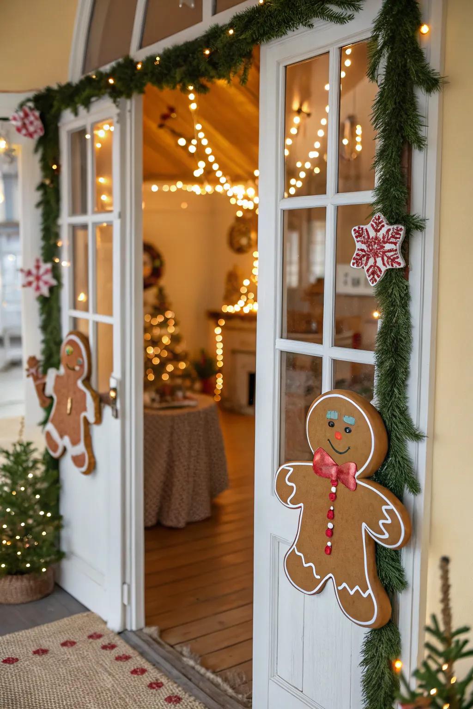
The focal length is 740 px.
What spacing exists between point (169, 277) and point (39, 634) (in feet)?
19.0

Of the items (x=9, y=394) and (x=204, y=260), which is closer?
(x=9, y=394)

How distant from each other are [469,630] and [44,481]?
2734 millimetres

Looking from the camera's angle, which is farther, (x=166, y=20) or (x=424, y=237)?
(x=166, y=20)

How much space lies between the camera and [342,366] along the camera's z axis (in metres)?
2.32

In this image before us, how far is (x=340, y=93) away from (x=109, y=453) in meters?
2.03

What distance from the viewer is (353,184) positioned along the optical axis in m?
2.30

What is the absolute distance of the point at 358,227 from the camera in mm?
2109

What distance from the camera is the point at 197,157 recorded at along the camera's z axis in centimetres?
652

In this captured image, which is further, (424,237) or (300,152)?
(300,152)

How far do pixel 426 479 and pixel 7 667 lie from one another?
2.08 meters

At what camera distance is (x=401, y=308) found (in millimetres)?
2059

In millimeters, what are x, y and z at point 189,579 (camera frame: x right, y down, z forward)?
(-260, 1236, 4062)

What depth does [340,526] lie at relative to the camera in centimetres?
225

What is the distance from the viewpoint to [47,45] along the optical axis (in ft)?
12.9

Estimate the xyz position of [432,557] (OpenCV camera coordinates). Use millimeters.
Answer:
(552, 572, 2082)

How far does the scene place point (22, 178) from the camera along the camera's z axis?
13.4ft

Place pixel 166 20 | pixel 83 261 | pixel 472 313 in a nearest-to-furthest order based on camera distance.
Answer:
pixel 472 313
pixel 166 20
pixel 83 261

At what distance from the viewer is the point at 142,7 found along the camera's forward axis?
3264 millimetres

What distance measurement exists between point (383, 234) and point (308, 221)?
536 millimetres

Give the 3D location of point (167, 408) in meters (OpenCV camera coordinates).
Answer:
(-0.47, 0.37, 5.05)

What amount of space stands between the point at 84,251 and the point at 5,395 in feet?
5.57

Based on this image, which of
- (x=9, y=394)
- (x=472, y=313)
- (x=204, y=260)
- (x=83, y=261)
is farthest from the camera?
(x=204, y=260)
